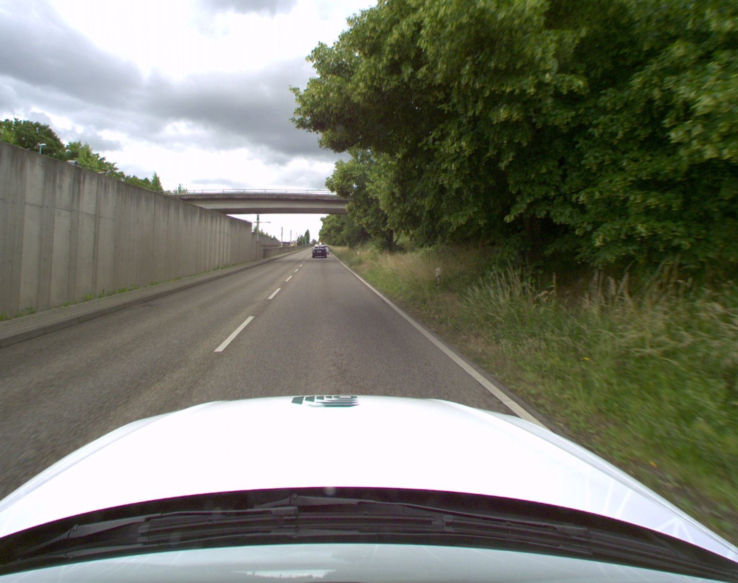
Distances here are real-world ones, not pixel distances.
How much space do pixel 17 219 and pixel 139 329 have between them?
3.30 meters

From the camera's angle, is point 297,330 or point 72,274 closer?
point 297,330

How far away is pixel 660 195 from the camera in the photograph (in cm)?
548

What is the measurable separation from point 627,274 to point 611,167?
1.50 meters

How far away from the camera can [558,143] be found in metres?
6.49

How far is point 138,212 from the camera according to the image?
12076 millimetres

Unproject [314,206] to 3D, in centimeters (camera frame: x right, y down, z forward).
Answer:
(-541, -798, 3701)

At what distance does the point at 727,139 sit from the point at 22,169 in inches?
422

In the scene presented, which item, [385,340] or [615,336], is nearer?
[615,336]

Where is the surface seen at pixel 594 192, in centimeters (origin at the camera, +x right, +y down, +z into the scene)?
(294, -133, 564)

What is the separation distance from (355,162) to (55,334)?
62.3 ft

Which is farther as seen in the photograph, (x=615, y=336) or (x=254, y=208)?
(x=254, y=208)

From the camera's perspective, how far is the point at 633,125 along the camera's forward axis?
5.58m

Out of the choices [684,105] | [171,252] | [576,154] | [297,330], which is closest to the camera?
[684,105]

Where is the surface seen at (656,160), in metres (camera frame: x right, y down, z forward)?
(3.53, -1.65, 5.36)

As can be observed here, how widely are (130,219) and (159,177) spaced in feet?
156

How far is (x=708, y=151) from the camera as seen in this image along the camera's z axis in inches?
168

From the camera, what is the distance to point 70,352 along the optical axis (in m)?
5.53

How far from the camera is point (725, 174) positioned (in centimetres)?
503

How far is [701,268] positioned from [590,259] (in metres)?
1.22

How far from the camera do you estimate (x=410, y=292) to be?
38.1 ft

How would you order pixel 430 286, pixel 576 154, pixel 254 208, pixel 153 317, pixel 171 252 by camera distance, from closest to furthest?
pixel 576 154
pixel 153 317
pixel 430 286
pixel 171 252
pixel 254 208

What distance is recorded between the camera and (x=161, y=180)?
5169cm
